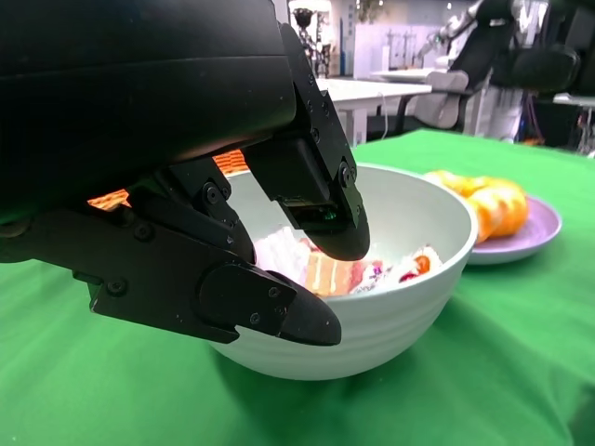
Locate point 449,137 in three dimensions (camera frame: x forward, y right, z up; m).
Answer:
(0.797, 0.320, 0.188)

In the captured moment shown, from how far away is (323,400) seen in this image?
8.35 inches

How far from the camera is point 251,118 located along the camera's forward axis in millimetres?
81

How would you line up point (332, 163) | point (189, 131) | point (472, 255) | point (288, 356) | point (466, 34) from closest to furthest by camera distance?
point (189, 131)
point (332, 163)
point (288, 356)
point (472, 255)
point (466, 34)

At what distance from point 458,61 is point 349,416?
2.23m

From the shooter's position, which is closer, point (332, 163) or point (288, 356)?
point (332, 163)

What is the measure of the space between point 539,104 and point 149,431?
10.199 ft

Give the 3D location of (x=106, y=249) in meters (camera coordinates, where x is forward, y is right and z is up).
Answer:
(0.079, -0.043, -0.006)

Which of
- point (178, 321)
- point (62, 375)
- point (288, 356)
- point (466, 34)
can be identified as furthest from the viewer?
point (466, 34)

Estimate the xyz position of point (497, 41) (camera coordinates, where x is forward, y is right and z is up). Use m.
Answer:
(1.825, 0.984, 0.925)

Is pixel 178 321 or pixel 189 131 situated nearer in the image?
pixel 189 131

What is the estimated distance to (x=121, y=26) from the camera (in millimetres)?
62

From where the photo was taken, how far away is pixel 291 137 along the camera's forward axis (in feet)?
0.37

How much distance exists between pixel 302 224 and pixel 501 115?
9.201 ft

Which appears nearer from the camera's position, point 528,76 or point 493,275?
point 528,76

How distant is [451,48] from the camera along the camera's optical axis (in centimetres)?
248.7

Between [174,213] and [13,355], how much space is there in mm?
250

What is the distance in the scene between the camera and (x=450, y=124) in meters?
1.88

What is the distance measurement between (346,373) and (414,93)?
1365mm

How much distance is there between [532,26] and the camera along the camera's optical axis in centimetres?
221.7

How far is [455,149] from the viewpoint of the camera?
712mm

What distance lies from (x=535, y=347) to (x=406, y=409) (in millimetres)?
107

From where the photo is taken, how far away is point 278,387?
221 mm
